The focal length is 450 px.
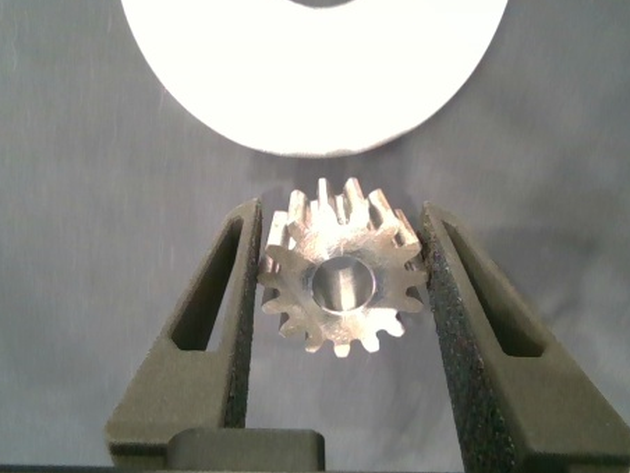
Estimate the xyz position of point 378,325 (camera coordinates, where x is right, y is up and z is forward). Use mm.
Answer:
(16, -23, 117)

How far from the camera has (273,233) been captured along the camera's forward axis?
109 millimetres

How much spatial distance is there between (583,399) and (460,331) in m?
0.03

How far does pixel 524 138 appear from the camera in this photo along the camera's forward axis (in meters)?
0.18

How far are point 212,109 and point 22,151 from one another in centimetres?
7.6

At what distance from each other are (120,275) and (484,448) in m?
0.15

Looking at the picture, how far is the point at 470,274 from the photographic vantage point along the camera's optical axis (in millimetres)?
100

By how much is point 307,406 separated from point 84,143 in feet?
0.46

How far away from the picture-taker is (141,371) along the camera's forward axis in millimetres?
71

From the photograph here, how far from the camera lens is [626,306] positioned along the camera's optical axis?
0.20 metres

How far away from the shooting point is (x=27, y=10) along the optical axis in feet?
0.51

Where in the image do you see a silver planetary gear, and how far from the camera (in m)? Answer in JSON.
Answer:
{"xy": [340, 288], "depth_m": 0.117}

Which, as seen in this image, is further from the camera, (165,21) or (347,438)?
(347,438)

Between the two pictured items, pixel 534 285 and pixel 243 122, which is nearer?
pixel 243 122

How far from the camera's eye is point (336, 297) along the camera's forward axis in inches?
4.57

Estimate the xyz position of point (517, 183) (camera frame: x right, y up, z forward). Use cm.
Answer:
(8.0, 2.1, 18.1)

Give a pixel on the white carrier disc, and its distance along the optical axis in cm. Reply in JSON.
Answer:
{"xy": [315, 77], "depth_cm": 16.1}

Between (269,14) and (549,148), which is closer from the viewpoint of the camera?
(269,14)

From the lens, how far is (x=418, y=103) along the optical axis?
0.17 metres
